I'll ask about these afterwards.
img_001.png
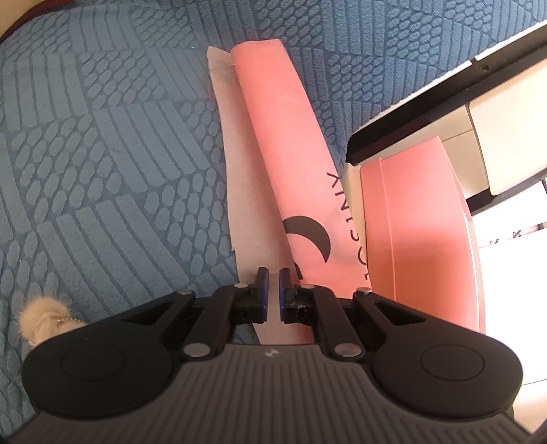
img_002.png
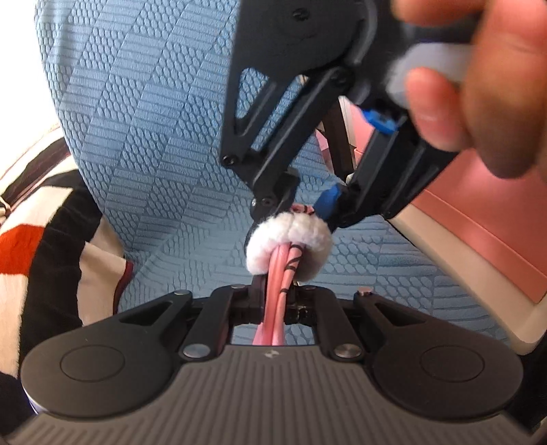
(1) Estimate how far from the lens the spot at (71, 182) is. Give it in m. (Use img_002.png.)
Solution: 0.322 meters
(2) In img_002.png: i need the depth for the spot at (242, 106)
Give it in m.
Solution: 0.324 meters
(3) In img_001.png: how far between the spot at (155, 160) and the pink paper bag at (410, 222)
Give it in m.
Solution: 0.274 meters
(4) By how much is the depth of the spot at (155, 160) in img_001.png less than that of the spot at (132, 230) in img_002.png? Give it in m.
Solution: 0.209 meters
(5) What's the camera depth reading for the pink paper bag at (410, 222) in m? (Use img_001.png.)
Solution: 0.273 meters
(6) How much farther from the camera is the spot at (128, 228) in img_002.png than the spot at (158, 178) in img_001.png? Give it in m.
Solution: 0.206 meters
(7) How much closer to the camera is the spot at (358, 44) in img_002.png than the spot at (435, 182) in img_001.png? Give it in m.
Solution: 0.190 meters
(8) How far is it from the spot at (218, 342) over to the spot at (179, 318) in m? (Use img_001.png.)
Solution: 0.022 meters
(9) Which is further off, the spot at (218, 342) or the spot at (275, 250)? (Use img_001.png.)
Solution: The spot at (275, 250)
